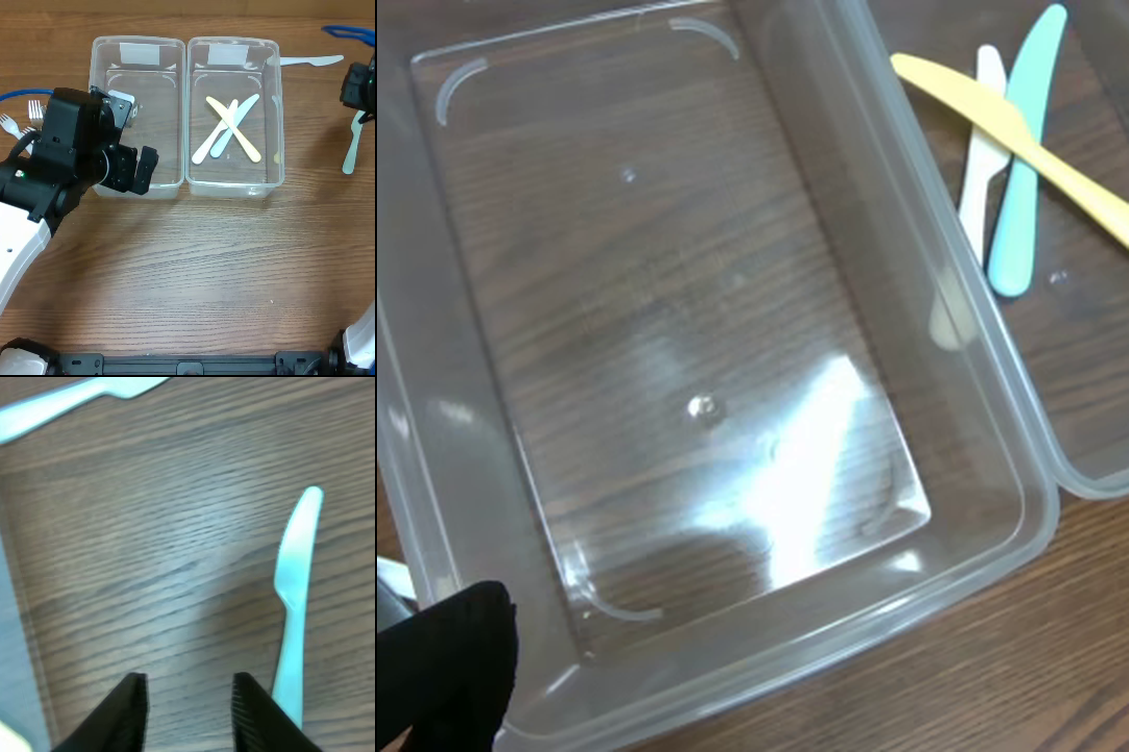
1. What's the forward offset of the white knife located at (x=975, y=179) from the fingertips along the tool axis?
approx. 28.5 cm
2. Determine if the end effector, advanced 10 cm along its pointing direction, would still be short of the mint knife located at (x=1013, y=238).
yes
3. Is the yellow knife located at (x=1035, y=155) at a distance of less than 10 cm from the tips of the gripper fingers?
no
4. Do I correct left or right to get aligned with the mint knife located at (x=1013, y=238)?
right
5. If the end effector should aim straight at the white knife located at (x=975, y=179), what in-plane move is needed?
right by 6.3 cm, up by 1.1 cm
